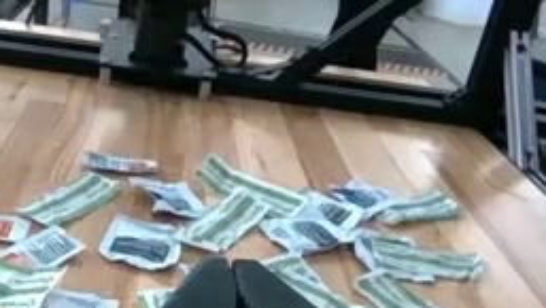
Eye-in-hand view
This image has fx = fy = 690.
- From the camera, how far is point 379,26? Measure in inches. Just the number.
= 29
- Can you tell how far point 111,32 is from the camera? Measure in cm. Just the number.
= 79
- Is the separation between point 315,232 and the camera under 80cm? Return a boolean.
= True
